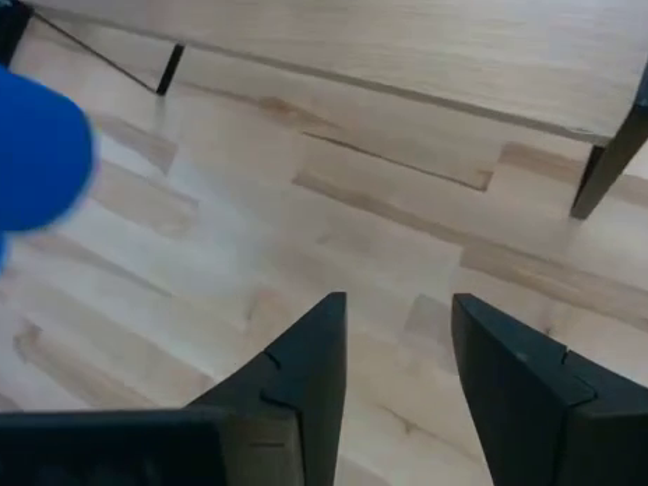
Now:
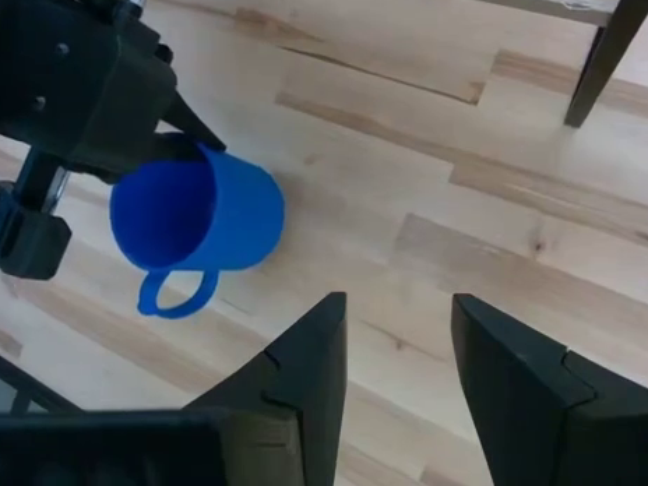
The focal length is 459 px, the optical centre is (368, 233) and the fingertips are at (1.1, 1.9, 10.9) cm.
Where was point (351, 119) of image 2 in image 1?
[365, 201]
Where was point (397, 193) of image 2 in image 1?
[408, 274]
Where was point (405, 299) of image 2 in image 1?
[414, 379]
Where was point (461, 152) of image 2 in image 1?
[471, 237]
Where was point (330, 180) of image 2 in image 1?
[341, 259]
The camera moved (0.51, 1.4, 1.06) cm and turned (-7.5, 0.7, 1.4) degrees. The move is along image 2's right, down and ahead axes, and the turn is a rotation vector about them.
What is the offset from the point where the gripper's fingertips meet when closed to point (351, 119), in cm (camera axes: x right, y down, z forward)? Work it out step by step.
Same point in image 1: (365, 201)
Lens distortion: small
With the camera's turn undone = (365, 201) rotated by (7.5, -0.7, -1.4) degrees = (358, 140)
Disparity in y = 140 - 119 = 21 px
Pixels from centre = 140 - 233 = -93 px
Depth = (focal length · move down - pixels from centre · move ahead) / disparity = (459 · 1.4 - (-93) · 1.06) / 21 = (642.6 - (-98.58)) / 21 = 741.18 / 21 = 35.3 cm
Right of the camera = (x - centre x) · depth / focal length = (351 - 368) · 35.3 / 459 = -1.3 cm
Down from the camera = (y - centre y) · depth / focal length = (119 - 233) · 35.3 / 459 = -8.8 cm
Offset = (right, down, depth) - fingertips = (-1.3, -8.8, 35.3) - (1.1, 1.9, 10.9) = (-2.4, -10.7, 24.4) cm
Between the fingers? no
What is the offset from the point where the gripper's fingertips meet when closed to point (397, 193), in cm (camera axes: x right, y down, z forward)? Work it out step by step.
Same point in image 1: (408, 274)
Lens distortion: small
With the camera's turn undone = (408, 274) rotated by (7.5, -0.7, -1.4) degrees = (402, 213)
Disparity in y = 213 - 193 = 20 px
Pixels from centre = 213 - 233 = -20 px
Depth = (focal length · move down - pixels from centre · move ahead) / disparity = (459 · 1.4 - (-20) · 1.06) / 20 = (642.6 - (-21.2)) / 20 = 663.8 / 20 = 33.2 cm
Right of the camera = (x - centre x) · depth / focal length = (397 - 368) · 33.2 / 459 = 2.1 cm
Down from the camera = (y - centre y) · depth / focal length = (193 - 233) · 33.2 / 459 = -2.9 cm
Offset = (right, down, depth) - fingertips = (2.1, -2.9, 33.2) - (1.1, 1.9, 10.9) = (1.0, -4.8, 22.3) cm
Between the fingers? no
